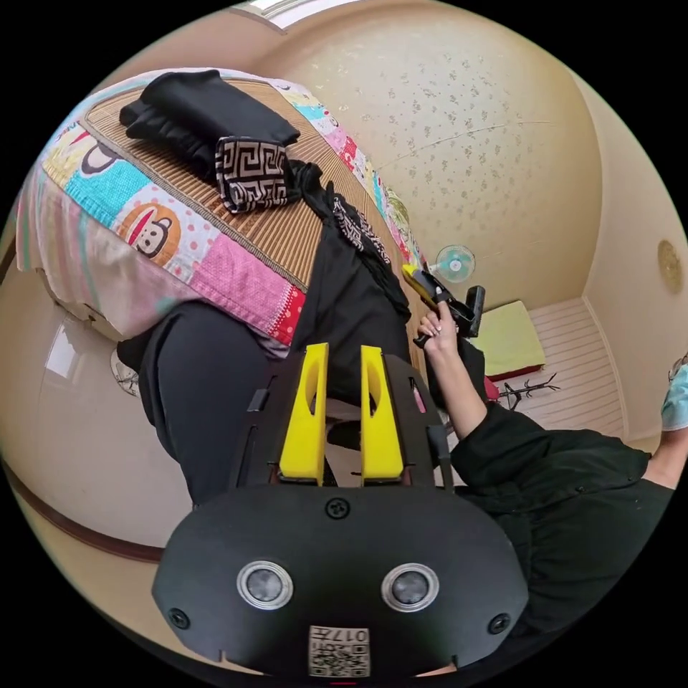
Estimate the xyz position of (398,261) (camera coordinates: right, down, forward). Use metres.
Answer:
(0.321, -0.578, 1.195)

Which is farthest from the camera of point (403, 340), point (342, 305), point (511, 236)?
point (511, 236)

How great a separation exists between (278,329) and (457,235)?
2.803 m

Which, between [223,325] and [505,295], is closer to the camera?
[223,325]

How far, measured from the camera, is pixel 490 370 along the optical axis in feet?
9.645

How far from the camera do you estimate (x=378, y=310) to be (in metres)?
0.622

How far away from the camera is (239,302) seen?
27.6cm

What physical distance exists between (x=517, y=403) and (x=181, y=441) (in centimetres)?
404.7

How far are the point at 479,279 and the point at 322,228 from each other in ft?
10.715

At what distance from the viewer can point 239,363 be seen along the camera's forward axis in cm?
26.4

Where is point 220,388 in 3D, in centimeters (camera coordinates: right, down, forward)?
(-16.9, 4.8, 23.3)

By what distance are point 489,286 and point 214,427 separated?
3.864 meters

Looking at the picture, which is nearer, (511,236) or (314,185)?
(314,185)

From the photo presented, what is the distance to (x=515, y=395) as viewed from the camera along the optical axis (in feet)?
8.982

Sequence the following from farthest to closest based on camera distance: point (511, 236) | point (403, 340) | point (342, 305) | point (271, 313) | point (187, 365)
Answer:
1. point (511, 236)
2. point (403, 340)
3. point (342, 305)
4. point (271, 313)
5. point (187, 365)

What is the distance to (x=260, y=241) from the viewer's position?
12.03 inches

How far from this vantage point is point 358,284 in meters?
0.556

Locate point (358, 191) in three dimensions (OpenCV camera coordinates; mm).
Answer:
(55, -869, 892)

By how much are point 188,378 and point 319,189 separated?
607 millimetres

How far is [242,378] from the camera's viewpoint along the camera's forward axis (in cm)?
25.8

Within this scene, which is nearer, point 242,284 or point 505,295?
point 242,284

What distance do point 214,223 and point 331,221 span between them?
14.12 inches

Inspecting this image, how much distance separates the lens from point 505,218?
1.765m
